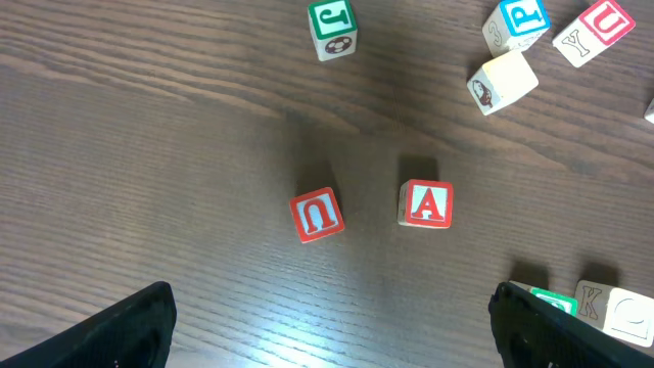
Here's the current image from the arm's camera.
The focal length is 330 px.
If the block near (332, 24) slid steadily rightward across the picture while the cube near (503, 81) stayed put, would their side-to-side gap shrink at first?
Yes

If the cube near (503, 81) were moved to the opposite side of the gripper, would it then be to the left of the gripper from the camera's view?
Yes

